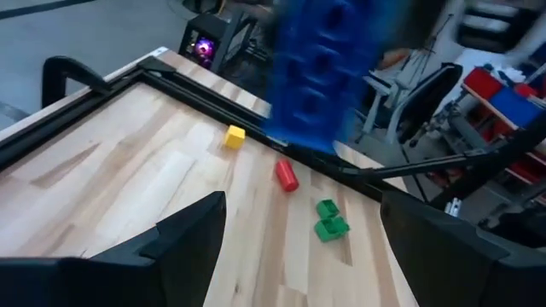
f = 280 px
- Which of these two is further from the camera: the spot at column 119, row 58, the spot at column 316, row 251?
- Of the spot at column 119, row 58 and the spot at column 316, row 251, the camera is farther from the spot at column 119, row 58.
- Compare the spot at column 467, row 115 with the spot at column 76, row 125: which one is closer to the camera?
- Between the spot at column 467, row 115 and the spot at column 76, row 125, the one that comes first in depth is the spot at column 76, row 125.
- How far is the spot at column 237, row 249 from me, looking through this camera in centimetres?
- The camera sees the spot at column 237, row 249 at a depth of 38 cm.
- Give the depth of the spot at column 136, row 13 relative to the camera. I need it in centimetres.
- The spot at column 136, row 13 lies at roughly 270 cm from the camera.
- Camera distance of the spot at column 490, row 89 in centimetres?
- The spot at column 490, row 89 lies at roughly 301 cm from the camera.
